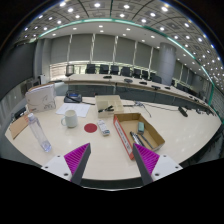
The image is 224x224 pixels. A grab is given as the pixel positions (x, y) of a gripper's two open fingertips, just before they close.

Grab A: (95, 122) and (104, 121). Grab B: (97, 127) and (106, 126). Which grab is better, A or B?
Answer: B

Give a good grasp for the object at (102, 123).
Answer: [[96, 127], [107, 125]]

